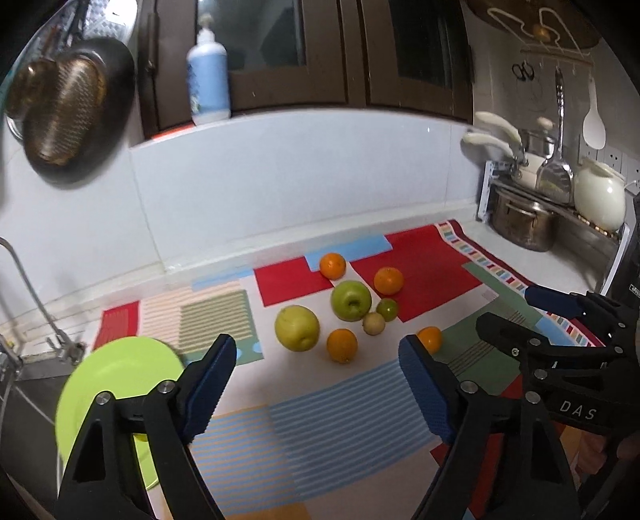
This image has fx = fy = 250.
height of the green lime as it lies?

2.4 cm.

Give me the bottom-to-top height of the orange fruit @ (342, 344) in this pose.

2.8 cm.

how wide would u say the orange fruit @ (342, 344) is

3.1 cm.

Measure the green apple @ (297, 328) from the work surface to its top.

4.4 cm.

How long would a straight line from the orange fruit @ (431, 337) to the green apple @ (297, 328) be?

14.2 cm.

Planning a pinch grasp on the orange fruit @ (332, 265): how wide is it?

3.9 cm.

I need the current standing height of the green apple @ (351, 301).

4.4 cm.

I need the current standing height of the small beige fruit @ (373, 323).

2.2 cm.

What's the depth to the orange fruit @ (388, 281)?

32.2 cm.

